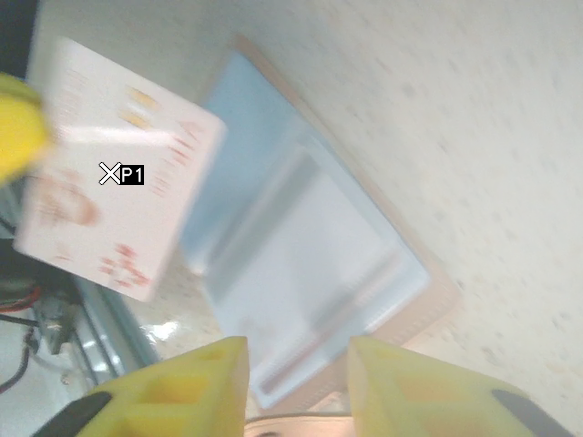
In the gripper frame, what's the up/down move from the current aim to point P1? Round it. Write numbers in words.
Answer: up by three centimetres
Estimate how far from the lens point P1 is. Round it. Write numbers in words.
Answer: thirteen centimetres
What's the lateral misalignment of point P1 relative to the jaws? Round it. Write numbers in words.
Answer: left by seven centimetres
